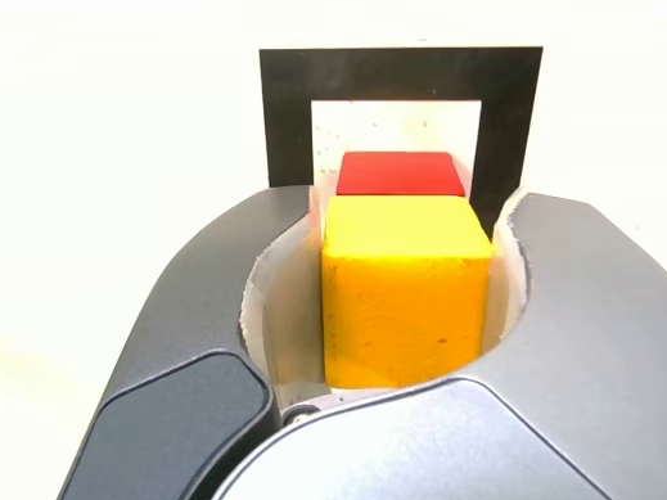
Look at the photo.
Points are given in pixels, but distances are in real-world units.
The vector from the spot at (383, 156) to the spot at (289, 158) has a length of 38 millimeters.
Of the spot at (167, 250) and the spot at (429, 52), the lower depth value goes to the spot at (429, 52).
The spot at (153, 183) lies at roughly 205 millimeters from the camera.
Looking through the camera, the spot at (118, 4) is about 171 millimeters away.
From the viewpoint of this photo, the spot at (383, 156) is 183 millimeters away.
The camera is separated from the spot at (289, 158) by 195 millimeters.
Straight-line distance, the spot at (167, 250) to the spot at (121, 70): 77 millimeters.
